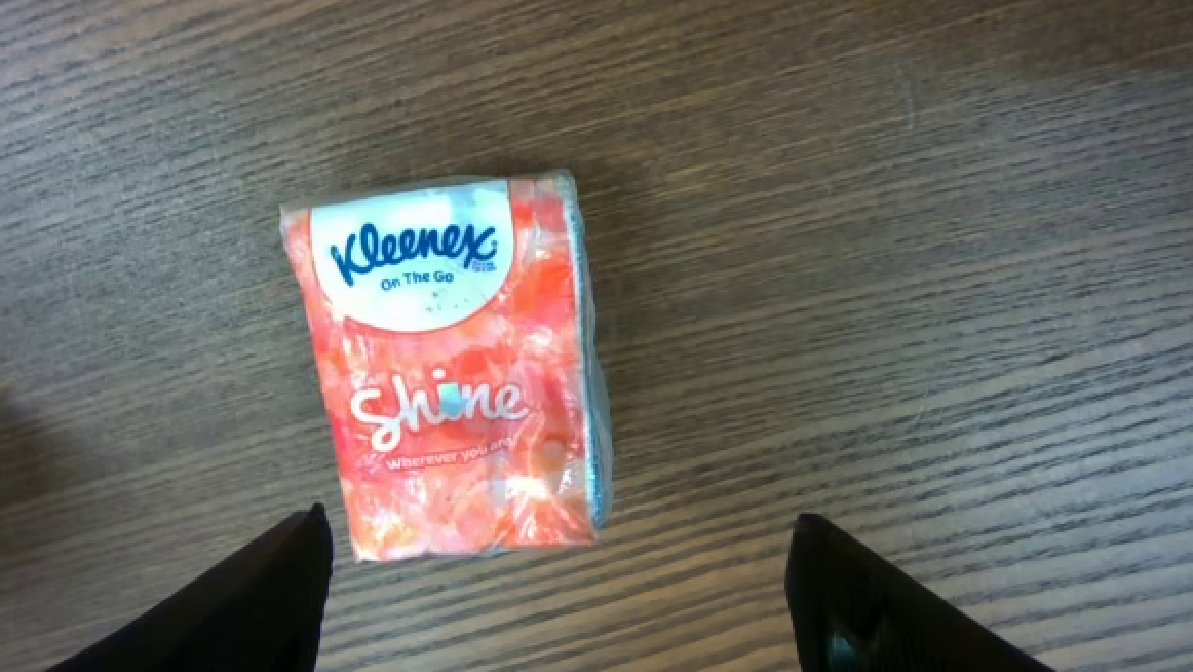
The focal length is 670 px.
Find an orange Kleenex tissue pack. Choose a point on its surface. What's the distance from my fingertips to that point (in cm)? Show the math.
Where the fingertips would meet: at (556, 545), depth ≈ 9.5 cm
Orange Kleenex tissue pack: at (454, 362), depth ≈ 12.4 cm
Ahead = object depth - fingertip depth = 12.4 - 9.5 = 2.9 cm
Right of the fingertips ≈ -1.9 cm
Down from the fingertips ≈ -2.3 cm
Total distance = √(ahead² + right² + down²) = √(2.9² + (-1.9)² + (-2.3)²) = 4.2 cm
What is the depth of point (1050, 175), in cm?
13.7
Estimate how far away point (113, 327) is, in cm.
15.3
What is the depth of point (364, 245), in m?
0.118
